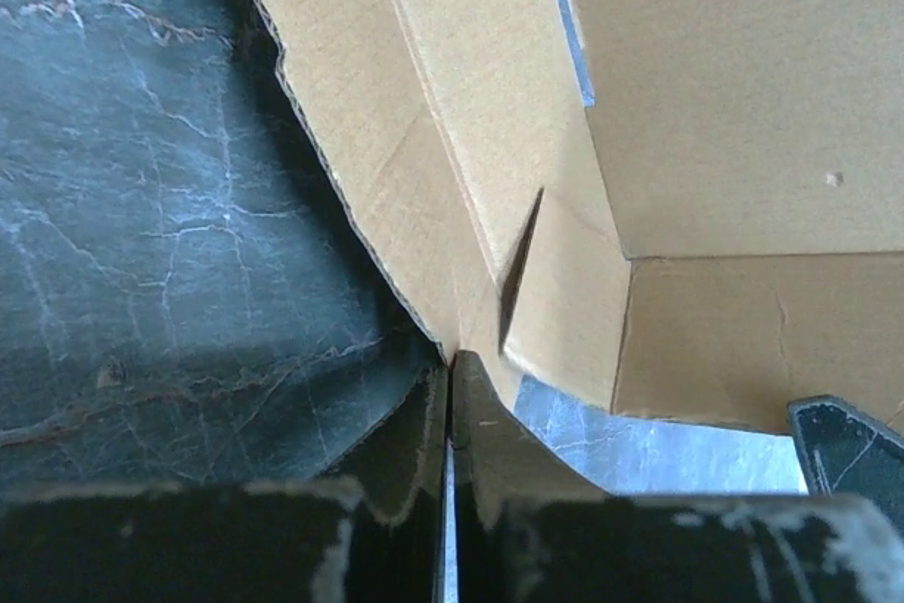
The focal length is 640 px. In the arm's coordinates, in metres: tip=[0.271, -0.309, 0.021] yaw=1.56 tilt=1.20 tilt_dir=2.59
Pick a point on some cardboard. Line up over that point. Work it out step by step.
Cardboard: at (814, 249)
Spot straight below the gripper: (403, 364)
Error right in the image ≈ 0.104 m
Error up in the image ≈ 0.031 m
Image right, in the arm's axes = (cos(yaw), sin(yaw)) = (cos(1.56), sin(1.56)) = (0.011, 1.000)
Image up, in the arm's axes = (-sin(yaw), cos(yaw)) = (-1.000, 0.011)
Move = error right × image right + error up × image up = 0.104 × (0.011, 1.000) + 0.031 × (-1.000, 0.011) = (-0.030, 0.104) m
Goal = tip + move = (0.271, -0.309) + (-0.030, 0.104) = (0.241, -0.205) m
Distance to move = √((-0.030)² + 0.104²) = 0.108 m
Lined up already (within 0.02 m)? 0.108 ≥ 0.02, so no
